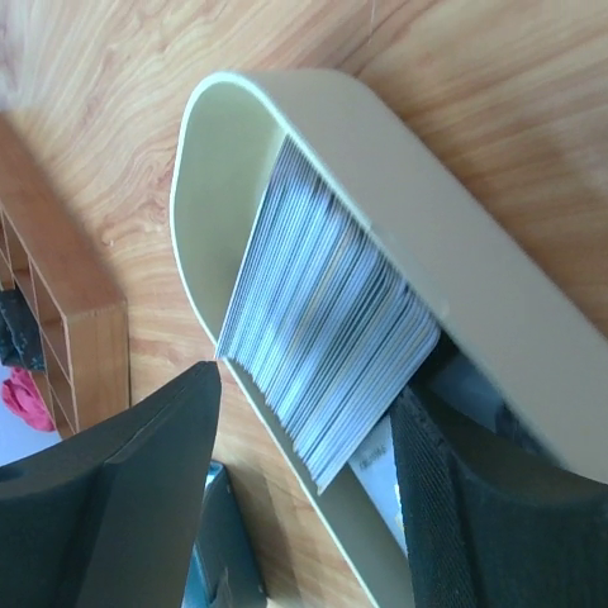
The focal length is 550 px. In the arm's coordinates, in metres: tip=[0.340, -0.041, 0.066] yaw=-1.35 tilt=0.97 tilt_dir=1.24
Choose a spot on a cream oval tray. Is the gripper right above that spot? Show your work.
Cream oval tray: at (499, 290)
Going straight down, the gripper lands at: (325, 362)
Error right in the picture ~ 0.043 m
Error up in the picture ~ 0.032 m
Picture right, in the arm's axes = (cos(yaw), sin(yaw)) = (cos(-1.35), sin(-1.35)) = (0.219, -0.976)
Picture up, in the arm's axes = (-sin(yaw), cos(yaw)) = (0.976, 0.219)
Move = error right * picture right + error up * picture up = 0.043 * (0.219, -0.976) + 0.032 * (0.976, 0.219) = (0.041, -0.035) m
New position = tip + move = (0.340, -0.041) + (0.041, -0.035) = (0.381, -0.076) m
Length of the move = sqrt(0.041**2 + (-0.035)**2) = 0.054 m
Lined up (within 0.02 m)? 0.054 >= 0.02, so no
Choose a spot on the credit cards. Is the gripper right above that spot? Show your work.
Credit cards: at (328, 342)
Going straight down, the gripper lands at: (325, 362)
Error right in the picture ~ 0.002 m
Error up in the picture ~ 0.007 m
Picture right, in the arm's axes = (cos(yaw), sin(yaw)) = (cos(-1.35), sin(-1.35)) = (0.219, -0.976)
Picture up, in the arm's axes = (-sin(yaw), cos(yaw)) = (0.976, 0.219)
Move = error right * picture right + error up * picture up = 0.002 * (0.219, -0.976) + 0.007 * (0.976, 0.219) = (0.007, 0.000) m
New position = tip + move = (0.340, -0.041) + (0.007, 0.000) = (0.347, -0.041) m
Length of the move = sqrt(0.007**2 + 0.000**2) = 0.007 m
Lined up (within 0.02 m)? 0.007 < 0.02, so yes
